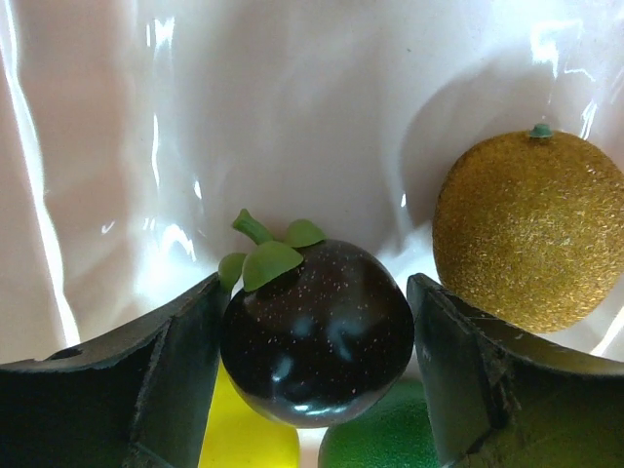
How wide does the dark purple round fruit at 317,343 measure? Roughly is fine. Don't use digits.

sixty-two millimetres

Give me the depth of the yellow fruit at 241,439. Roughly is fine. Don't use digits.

one hundred fifty-eight millimetres

